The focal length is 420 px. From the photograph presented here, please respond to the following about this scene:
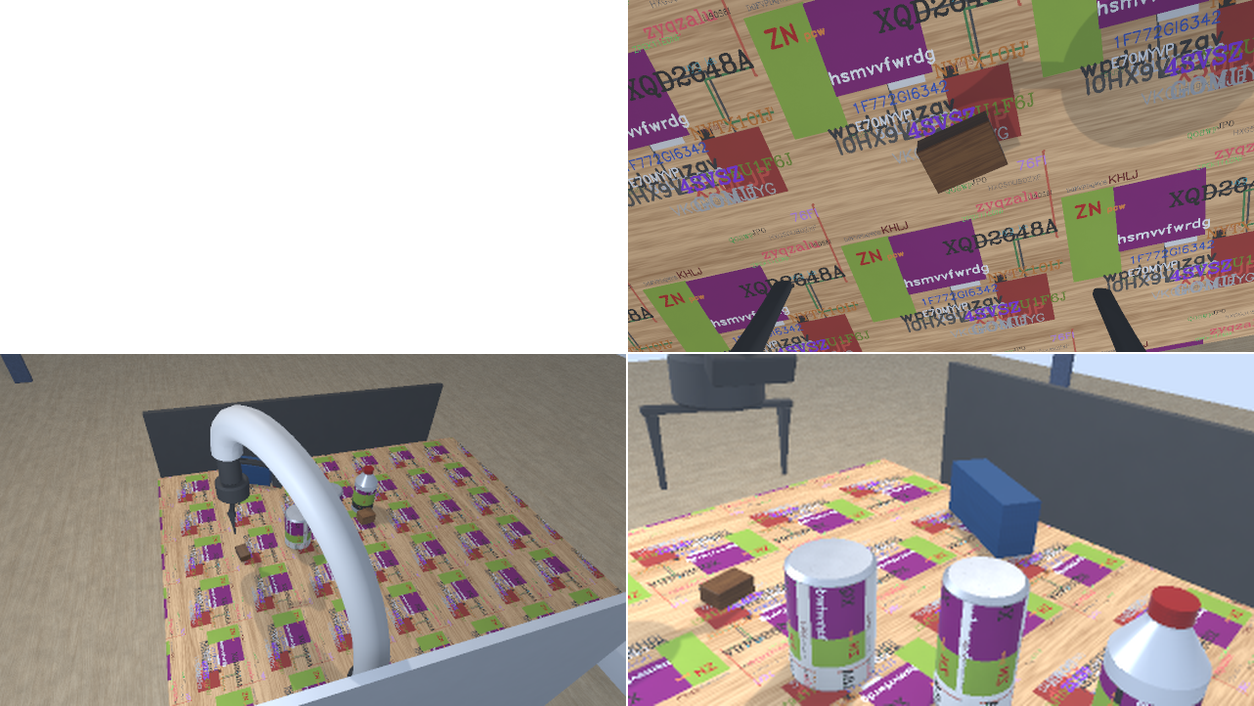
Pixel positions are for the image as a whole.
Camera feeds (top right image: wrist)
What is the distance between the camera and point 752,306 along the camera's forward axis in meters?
0.31

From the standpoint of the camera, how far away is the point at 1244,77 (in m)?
0.24

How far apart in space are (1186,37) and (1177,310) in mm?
200

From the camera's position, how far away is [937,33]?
0.23m

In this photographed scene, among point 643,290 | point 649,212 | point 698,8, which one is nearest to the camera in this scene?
point 698,8

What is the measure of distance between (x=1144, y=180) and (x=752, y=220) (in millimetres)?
256

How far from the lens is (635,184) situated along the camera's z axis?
26.8 cm

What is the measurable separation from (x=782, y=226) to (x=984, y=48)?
0.17 metres

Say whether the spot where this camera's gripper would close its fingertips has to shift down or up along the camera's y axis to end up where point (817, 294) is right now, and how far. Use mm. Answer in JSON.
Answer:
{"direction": "down", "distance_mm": 46}

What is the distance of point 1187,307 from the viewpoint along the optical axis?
0.31m

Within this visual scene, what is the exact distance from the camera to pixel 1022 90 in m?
0.24

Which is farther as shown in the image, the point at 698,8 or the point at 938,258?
the point at 938,258

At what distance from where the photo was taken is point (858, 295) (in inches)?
12.08

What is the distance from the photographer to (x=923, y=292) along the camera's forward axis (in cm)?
30.6

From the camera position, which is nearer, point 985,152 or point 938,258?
point 985,152

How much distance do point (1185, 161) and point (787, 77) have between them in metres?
0.25

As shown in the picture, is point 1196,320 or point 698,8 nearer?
point 698,8

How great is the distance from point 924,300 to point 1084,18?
215 mm

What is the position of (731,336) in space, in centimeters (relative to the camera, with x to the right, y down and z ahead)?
(-16.1, 12.4, 32.4)

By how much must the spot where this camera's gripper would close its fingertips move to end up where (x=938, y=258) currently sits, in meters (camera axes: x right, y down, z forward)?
(-0.002, 0.018, 0.146)

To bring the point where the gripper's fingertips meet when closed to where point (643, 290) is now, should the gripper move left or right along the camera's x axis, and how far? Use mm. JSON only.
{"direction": "left", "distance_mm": 216}

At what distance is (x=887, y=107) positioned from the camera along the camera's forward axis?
0.811ft

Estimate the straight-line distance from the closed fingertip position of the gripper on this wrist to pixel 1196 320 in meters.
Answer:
0.27

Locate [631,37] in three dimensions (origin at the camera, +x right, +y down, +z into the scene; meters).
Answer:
(-0.169, -0.076, 0.230)

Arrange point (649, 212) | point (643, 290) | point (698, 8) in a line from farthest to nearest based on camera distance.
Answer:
1. point (643, 290)
2. point (649, 212)
3. point (698, 8)

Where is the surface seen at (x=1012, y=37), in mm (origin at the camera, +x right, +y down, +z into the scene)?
(39, -76, 231)

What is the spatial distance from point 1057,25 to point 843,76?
121mm
